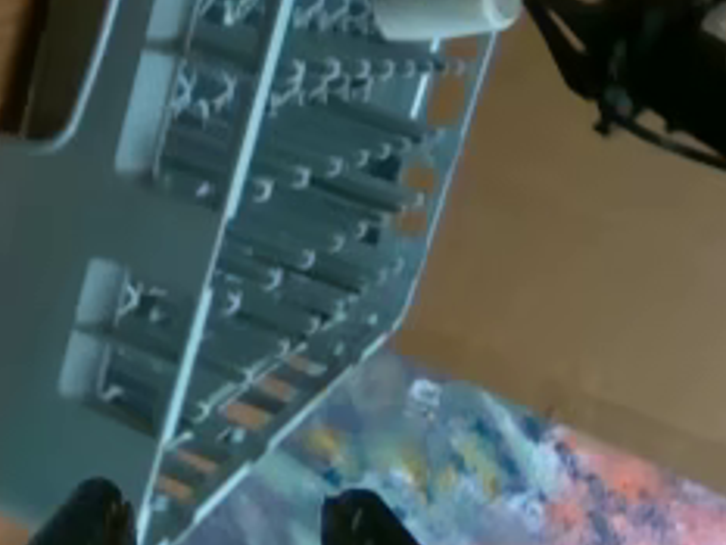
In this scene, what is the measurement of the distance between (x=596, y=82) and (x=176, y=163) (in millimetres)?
334

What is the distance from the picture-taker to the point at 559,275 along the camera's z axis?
0.976 metres

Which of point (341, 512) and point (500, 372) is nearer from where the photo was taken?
point (341, 512)

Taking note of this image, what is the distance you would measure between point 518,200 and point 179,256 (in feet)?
2.023

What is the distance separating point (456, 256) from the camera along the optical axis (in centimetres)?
100.6

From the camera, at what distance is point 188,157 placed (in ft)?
1.249

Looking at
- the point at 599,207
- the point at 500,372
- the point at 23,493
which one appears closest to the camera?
the point at 23,493

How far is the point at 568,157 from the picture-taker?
937 millimetres

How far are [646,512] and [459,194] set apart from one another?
35.7cm

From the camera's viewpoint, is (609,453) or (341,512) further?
(609,453)

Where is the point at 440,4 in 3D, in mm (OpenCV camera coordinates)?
(43, -153, 577)

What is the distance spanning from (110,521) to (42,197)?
1.086 ft

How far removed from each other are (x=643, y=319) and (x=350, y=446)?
1.151 ft

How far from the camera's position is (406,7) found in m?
0.581

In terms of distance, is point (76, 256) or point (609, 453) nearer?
point (76, 256)

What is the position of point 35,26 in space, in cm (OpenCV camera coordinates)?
(-13.1, -9.8, 38.6)

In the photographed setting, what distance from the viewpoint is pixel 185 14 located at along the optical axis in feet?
1.168

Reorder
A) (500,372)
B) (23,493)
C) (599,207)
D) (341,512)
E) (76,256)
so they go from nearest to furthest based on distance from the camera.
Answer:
(341,512), (76,256), (23,493), (599,207), (500,372)

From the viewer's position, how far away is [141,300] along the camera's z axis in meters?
0.402

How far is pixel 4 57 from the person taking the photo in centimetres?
37.4

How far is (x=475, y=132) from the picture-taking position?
956 mm

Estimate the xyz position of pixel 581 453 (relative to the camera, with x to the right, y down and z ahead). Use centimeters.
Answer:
(20.8, 17.3, 104.6)

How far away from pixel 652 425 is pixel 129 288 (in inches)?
28.03
